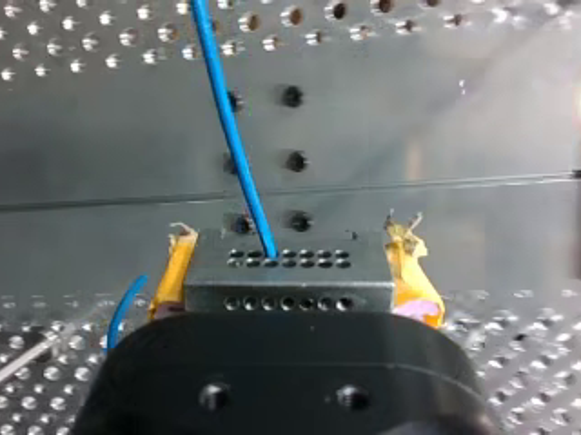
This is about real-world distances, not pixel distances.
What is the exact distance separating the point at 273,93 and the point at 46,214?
0.15 m

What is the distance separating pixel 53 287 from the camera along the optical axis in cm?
33.2

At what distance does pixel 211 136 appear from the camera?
0.29 meters

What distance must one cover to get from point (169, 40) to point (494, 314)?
220mm

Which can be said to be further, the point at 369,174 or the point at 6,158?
the point at 6,158

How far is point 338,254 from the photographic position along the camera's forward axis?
0.12 m

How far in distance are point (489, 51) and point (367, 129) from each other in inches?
2.57

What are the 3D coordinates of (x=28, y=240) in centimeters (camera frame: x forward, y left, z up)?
(32.9, 15.7, -1.4)

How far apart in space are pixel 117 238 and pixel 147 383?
0.838 feet

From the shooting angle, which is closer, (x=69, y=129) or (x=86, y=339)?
(x=69, y=129)

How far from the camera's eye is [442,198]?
27.5 cm

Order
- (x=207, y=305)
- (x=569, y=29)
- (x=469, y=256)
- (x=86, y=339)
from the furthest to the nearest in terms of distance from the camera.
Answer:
(x=86, y=339)
(x=469, y=256)
(x=569, y=29)
(x=207, y=305)

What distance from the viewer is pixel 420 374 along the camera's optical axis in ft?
0.25

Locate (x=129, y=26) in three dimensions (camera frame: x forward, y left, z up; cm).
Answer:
(28.8, 8.4, 10.0)

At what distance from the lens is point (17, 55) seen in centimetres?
30.5

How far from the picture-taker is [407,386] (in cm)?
7.4

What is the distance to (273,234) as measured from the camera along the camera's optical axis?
29.7cm

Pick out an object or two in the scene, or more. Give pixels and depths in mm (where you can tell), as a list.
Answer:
- blue cable (231, 127)
- connector (291, 270): 110 mm
